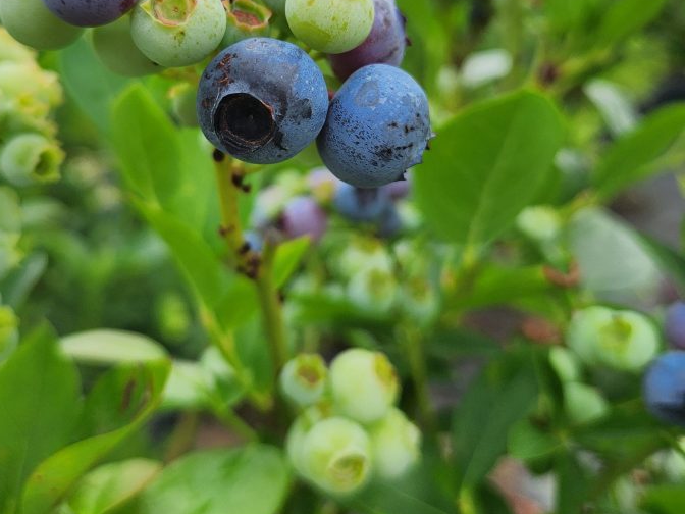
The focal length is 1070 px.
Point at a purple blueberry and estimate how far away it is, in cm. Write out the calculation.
Position in the image: (262, 100)
Edge pixels: (198, 109), (327, 91)
Size in the image = sqrt((327 - 198)**2 + (109 - 91)**2) = 130 px
True size ~ 1.6 cm
Distance = focal length * true size / size in the image = 1070 * 1.6 / 130 = 13.2 cm
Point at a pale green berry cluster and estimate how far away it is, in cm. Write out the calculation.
Position in the image: (347, 421)
Edge pixels: (319, 355), (370, 479)
Size in the image = sqrt((370 - 319)**2 + (479 - 355)**2) = 134 px
True size ~ 2.4 cm
Distance = focal length * true size / size in the image = 1070 * 2.4 / 134 = 19.2 cm
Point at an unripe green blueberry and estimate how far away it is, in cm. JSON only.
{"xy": [29, 5], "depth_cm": 14.1}
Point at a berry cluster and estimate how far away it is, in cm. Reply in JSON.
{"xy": [233, 24], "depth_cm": 14.1}
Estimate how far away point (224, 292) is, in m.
0.191
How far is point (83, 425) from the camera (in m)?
0.177
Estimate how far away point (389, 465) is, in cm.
19.3
